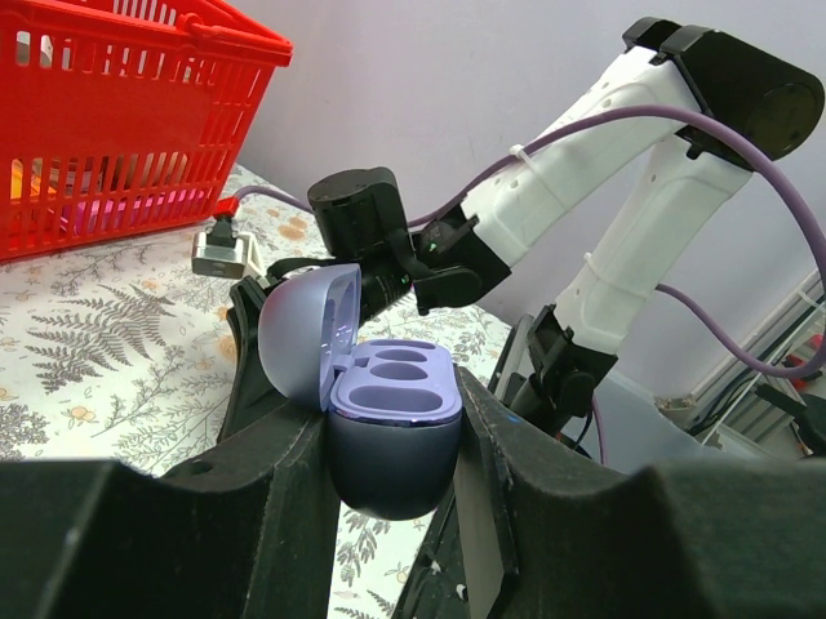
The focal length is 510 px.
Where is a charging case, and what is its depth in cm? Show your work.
Position in the image: (389, 392)
Edge pixels: (302, 274), (440, 498)
Span in the image = √((440 − 302)² + (498 − 274)²) = 263 px
Actual span ≈ 5.4 cm
Depth = focal length × actual span / span in the image = 510 × 5.4 / 263 = 10.5 cm
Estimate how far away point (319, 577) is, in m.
0.10
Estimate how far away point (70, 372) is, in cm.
39.4
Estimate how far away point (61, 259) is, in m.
0.49
